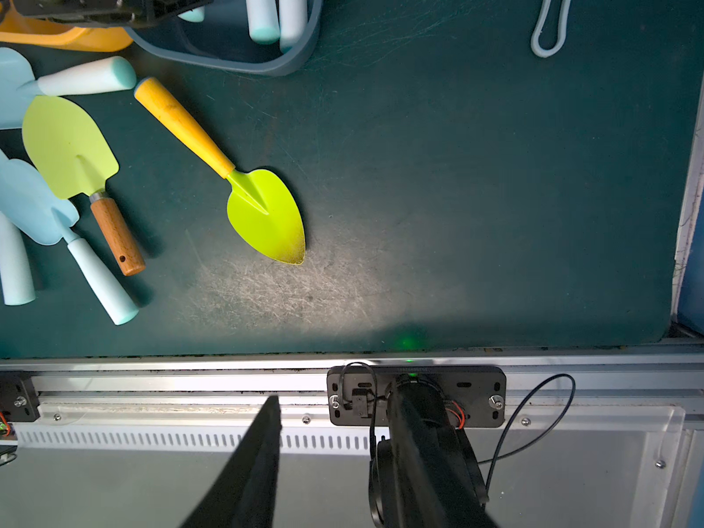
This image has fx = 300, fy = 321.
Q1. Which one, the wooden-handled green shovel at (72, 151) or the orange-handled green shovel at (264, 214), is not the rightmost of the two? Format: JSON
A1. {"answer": "the wooden-handled green shovel"}

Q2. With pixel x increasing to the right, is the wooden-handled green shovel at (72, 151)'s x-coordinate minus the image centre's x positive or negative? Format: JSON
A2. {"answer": "negative"}

